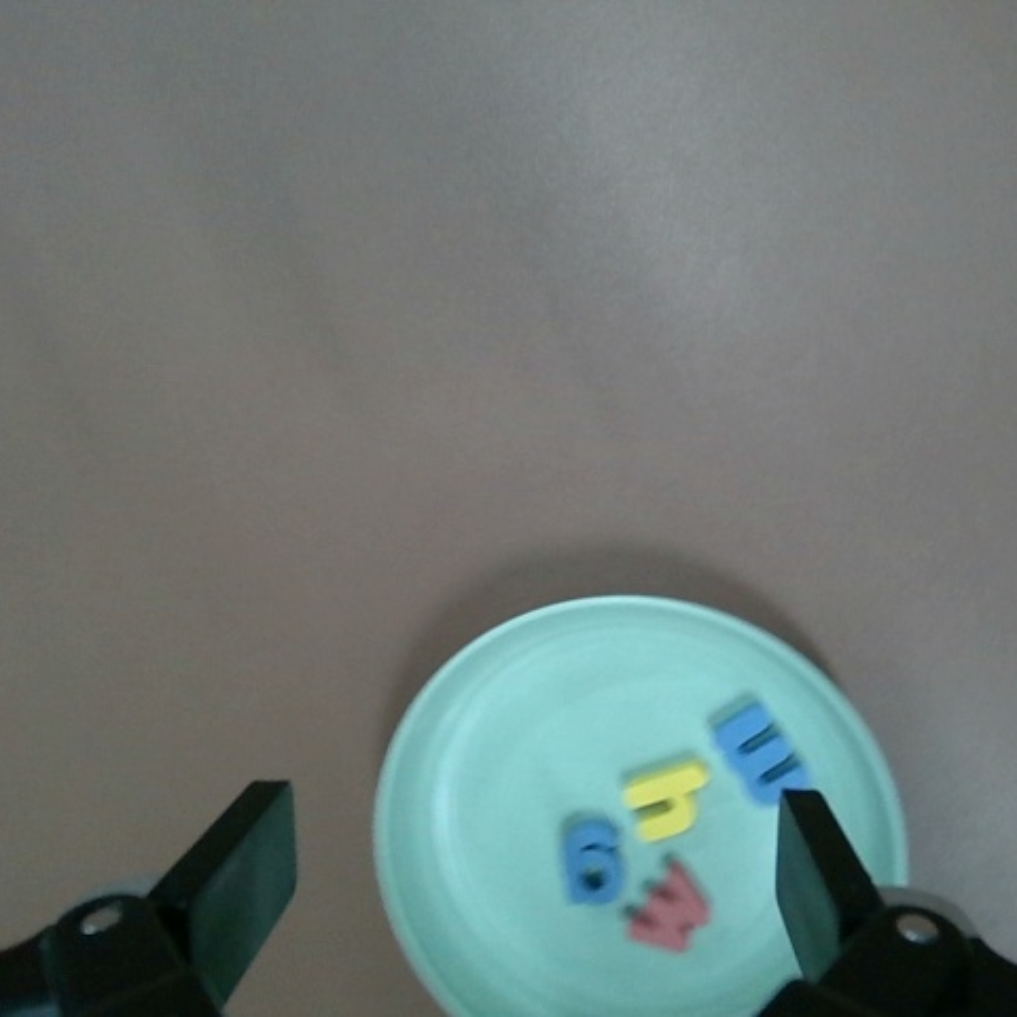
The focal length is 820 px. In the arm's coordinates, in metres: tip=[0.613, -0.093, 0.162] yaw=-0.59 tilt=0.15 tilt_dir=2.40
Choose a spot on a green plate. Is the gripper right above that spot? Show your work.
Green plate: pixel (594, 693)
Spot straight below the gripper: (625, 649)
Offset right in the picture ≈ -0.013 m
Offset up in the picture ≈ -0.018 m
Picture right, in the arm's axes = (cos(yaw), sin(yaw)) = (cos(-0.59), sin(-0.59)) = (0.831, -0.556)
Picture up, in the arm's axes = (-sin(yaw), cos(yaw)) = (0.556, 0.831)
Move = offset right × picture right + offset up × picture up = -0.013 × (0.831, -0.556) + (-0.018) × (0.556, 0.831) = (-0.021, -0.008) m
Goal = tip + move = (0.613, -0.093) + (-0.021, -0.008) = (0.592, -0.101) m
Length of the move = √((-0.021)² + (-0.008)²) = 0.022 m
Lined up (within 0.02 m)? 0.022 ≥ 0.02, so no
